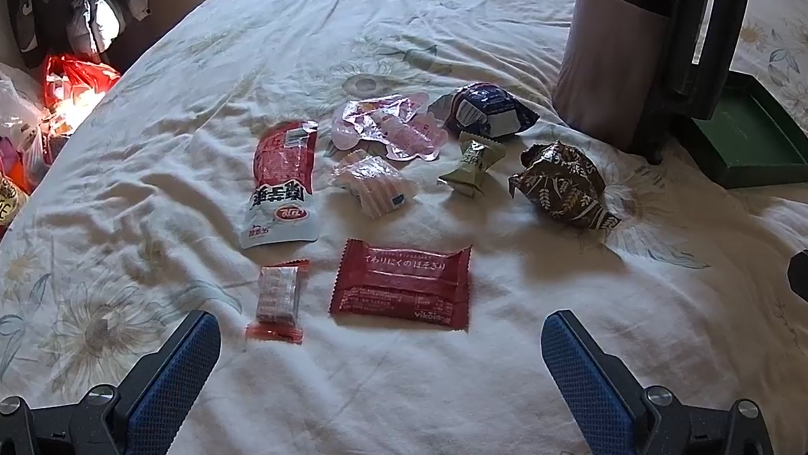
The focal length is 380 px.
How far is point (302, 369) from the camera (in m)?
0.20
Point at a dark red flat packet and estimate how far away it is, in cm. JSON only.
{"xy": [403, 288], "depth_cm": 23.1}
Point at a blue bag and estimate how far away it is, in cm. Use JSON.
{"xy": [490, 110], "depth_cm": 31.3}
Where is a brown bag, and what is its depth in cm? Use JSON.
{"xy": [564, 186], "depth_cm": 24.1}
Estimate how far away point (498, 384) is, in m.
0.18
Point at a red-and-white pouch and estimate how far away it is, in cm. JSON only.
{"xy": [282, 183], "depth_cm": 30.7}
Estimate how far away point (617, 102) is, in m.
0.31
